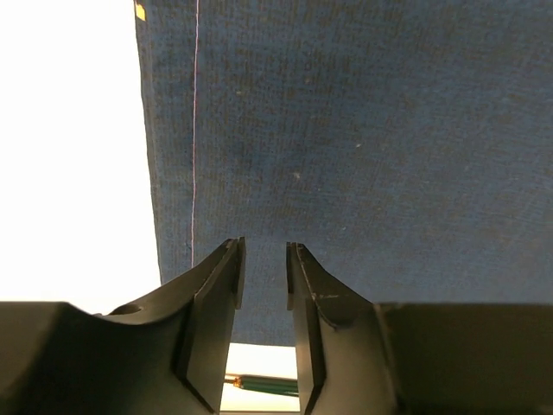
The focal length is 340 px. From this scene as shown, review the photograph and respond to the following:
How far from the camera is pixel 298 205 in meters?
0.187

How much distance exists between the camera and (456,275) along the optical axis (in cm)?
23.1

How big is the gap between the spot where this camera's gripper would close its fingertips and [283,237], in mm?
52

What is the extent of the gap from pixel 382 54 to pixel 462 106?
1.91 inches

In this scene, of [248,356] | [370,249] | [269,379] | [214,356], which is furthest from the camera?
[269,379]

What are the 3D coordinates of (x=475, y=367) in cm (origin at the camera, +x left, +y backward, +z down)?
(-1.8, -3.0, 1.4)

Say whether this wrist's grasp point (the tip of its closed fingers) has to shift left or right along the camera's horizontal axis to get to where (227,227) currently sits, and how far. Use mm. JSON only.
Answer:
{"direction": "left", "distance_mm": 22}

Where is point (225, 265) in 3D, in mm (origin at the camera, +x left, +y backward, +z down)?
(18, -119, 19)

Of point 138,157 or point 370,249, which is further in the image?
point 370,249

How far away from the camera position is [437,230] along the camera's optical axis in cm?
20.4

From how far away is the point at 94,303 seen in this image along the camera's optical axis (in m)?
0.232

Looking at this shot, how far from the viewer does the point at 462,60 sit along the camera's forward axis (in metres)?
0.144

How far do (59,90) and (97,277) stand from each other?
0.121 m

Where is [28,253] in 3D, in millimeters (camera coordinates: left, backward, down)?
(148, -200, 26)

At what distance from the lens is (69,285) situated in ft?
0.719

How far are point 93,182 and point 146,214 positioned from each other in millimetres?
31

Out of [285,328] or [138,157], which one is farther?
[285,328]

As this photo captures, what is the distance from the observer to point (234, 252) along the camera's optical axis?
138mm

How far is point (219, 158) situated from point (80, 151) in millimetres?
67

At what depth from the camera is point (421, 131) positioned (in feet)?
0.538

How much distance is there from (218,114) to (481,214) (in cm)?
16.2

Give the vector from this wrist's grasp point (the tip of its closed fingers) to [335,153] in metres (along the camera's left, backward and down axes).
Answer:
(-0.035, -0.020, -0.045)

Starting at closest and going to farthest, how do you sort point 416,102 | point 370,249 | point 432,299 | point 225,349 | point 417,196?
point 225,349 < point 416,102 < point 417,196 < point 370,249 < point 432,299

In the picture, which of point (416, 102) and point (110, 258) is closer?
point (416, 102)

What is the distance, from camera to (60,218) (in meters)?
0.185

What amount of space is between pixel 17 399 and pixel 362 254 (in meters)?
0.198

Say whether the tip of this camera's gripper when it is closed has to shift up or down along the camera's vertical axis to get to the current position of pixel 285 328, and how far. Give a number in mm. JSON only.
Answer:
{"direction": "down", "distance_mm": 71}
